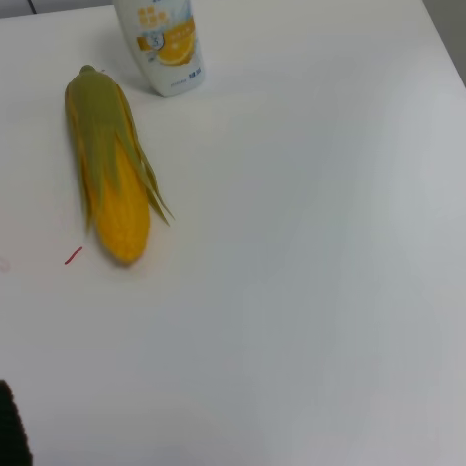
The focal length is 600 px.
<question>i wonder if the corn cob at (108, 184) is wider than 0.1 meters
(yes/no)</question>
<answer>no</answer>
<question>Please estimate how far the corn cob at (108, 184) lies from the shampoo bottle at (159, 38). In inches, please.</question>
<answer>5.0 inches</answer>
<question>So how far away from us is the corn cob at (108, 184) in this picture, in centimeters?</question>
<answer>41.4 centimeters</answer>
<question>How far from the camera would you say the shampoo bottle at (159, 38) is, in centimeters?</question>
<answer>46.3 centimeters</answer>
